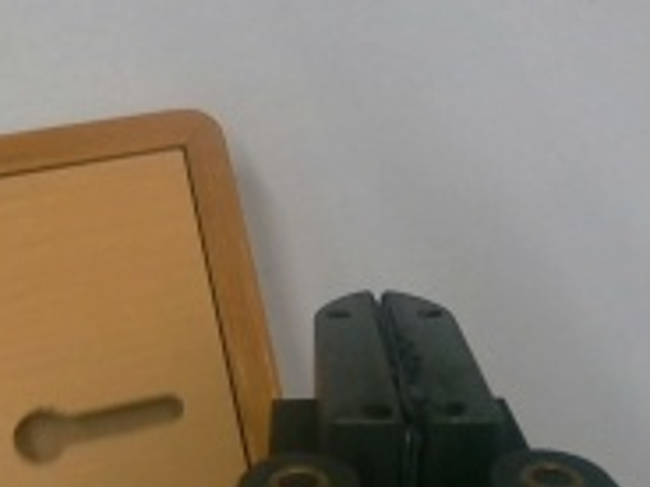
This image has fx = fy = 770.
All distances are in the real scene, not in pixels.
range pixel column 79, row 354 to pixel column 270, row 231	55 mm
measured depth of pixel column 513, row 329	176 mm
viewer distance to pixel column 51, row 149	156 mm
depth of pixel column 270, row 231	178 mm
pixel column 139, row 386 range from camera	140 mm
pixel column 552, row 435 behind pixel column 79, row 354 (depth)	27 mm
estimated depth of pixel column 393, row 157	189 mm
